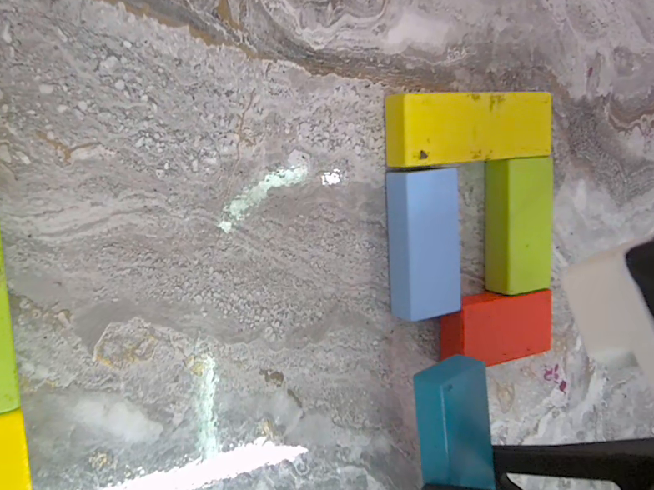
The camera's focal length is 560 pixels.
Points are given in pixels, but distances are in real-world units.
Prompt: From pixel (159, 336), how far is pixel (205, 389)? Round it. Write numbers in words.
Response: one inch

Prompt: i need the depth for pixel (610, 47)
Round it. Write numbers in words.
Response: thirteen inches

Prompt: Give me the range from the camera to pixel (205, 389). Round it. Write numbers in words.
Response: eight inches

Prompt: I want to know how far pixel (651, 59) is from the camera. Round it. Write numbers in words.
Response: fourteen inches

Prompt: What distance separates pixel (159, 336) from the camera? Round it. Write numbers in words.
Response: eight inches

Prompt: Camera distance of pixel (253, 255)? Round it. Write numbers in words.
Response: nine inches

